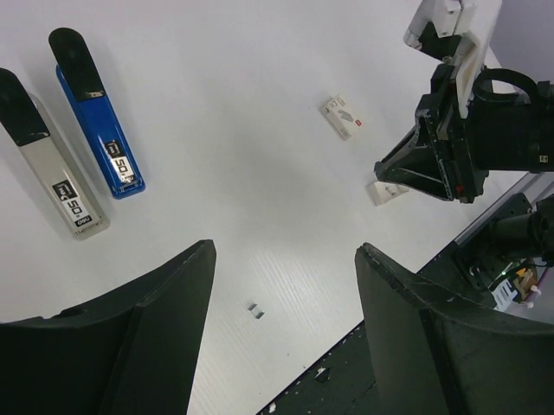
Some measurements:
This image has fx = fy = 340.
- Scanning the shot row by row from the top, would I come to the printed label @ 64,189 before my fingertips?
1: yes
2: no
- 1: yes
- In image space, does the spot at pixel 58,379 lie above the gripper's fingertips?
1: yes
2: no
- 2: no
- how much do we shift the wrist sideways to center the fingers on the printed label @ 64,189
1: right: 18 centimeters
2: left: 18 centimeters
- 2: left: 18 centimeters
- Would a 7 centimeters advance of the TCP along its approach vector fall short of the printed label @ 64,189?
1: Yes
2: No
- 1: Yes
